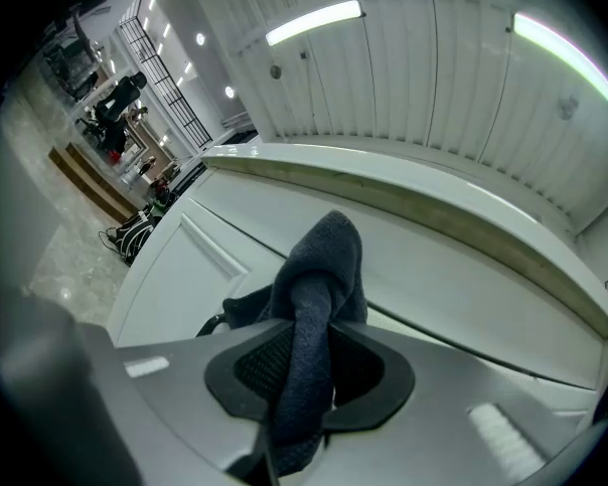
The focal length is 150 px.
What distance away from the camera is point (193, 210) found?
238 millimetres

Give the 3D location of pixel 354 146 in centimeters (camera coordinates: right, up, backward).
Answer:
(68.7, 134.5, -181.6)

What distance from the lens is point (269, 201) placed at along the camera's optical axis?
7.52 inches

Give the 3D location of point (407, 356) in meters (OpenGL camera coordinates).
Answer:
(0.045, -0.050, -0.048)

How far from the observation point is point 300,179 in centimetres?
17.9

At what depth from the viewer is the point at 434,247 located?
0.355 ft

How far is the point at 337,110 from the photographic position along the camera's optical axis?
1.67 metres

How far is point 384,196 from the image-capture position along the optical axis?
12.8cm

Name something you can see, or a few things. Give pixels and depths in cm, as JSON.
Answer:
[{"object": "counter", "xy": [411, 207], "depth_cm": 11.7}, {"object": "cloth", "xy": [316, 283], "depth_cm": 9.9}]

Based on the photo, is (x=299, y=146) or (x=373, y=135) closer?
(x=299, y=146)

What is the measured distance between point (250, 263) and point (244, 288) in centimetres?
2.7

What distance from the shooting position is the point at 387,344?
6.0 cm

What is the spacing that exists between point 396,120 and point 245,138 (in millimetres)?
4508

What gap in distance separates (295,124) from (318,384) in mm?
3051

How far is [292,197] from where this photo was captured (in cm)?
18.3

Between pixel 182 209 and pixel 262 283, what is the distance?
0.834 feet

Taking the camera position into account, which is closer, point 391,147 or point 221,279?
point 221,279

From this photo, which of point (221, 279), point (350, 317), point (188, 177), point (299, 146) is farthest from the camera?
point (188, 177)
